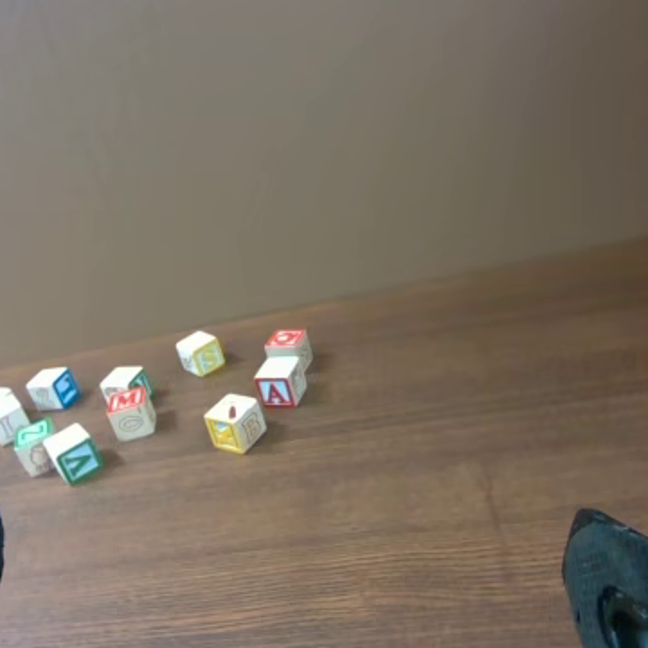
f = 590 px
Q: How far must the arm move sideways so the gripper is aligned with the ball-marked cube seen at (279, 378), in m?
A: 0.006m left.
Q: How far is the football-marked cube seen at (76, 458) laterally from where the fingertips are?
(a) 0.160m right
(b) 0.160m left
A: (b)
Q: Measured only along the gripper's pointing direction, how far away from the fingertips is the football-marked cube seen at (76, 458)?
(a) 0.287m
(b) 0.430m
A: (a)
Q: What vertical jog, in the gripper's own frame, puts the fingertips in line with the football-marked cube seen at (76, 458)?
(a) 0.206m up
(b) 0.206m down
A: (b)
